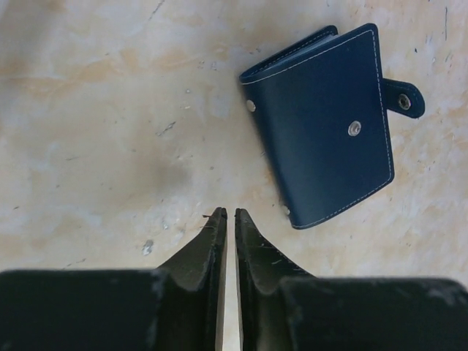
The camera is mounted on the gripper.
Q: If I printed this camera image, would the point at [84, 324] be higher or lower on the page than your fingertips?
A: Lower.
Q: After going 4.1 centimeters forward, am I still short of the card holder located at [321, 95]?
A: Yes.
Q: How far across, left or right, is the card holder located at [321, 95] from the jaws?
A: 4.9 centimeters to the right.
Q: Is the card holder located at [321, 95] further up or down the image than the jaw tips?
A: Up.
